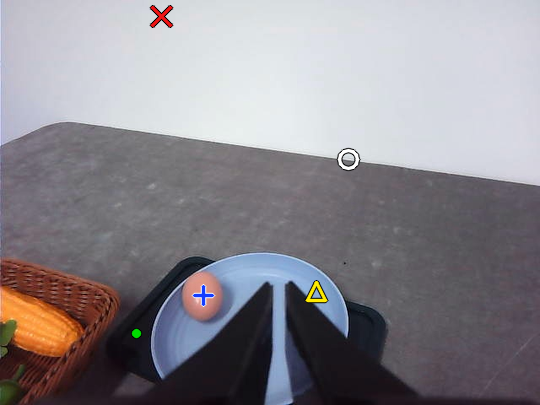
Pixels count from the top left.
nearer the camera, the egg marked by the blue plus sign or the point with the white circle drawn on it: The egg marked by the blue plus sign.
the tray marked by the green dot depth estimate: 41.8cm.
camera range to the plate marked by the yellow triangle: 43.6cm.
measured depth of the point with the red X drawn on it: 73.5cm.
